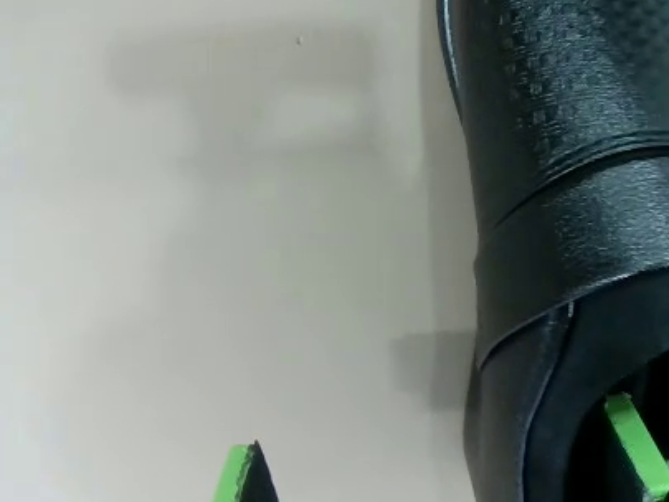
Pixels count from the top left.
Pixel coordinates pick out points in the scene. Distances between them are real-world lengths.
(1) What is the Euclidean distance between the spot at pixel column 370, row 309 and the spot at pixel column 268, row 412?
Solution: 5.3 centimetres
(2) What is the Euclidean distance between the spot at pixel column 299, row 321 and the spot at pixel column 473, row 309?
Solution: 5.8 centimetres
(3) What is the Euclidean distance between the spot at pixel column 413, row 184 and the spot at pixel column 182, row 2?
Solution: 8.9 centimetres
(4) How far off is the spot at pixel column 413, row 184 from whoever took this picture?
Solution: 18.2 centimetres
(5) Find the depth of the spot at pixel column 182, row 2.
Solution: 16.2 centimetres
